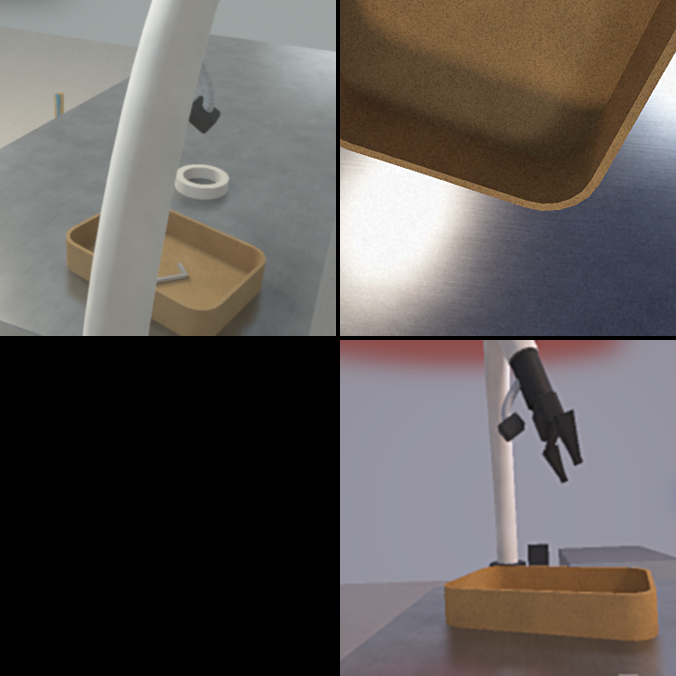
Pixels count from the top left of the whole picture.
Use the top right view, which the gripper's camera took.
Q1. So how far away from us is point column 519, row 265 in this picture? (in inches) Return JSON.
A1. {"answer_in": 14.8}

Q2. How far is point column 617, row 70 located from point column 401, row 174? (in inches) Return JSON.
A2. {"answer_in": 6.7}

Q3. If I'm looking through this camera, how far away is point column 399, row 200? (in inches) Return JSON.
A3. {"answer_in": 13.7}

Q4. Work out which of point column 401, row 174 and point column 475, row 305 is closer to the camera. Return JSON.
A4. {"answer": "point column 401, row 174"}

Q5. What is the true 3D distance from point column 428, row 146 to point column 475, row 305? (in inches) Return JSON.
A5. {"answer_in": 7.6}

